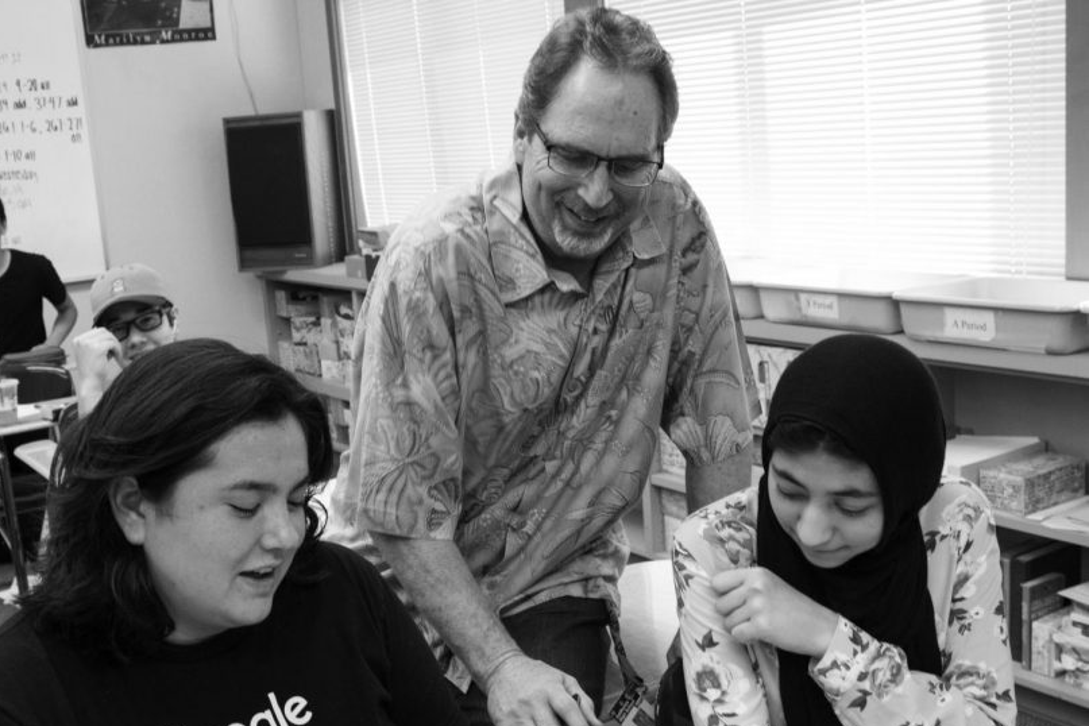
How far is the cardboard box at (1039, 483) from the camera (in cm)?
307.6
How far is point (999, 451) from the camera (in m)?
3.186
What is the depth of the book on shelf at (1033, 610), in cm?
314.5
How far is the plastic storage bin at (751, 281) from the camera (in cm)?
358.8
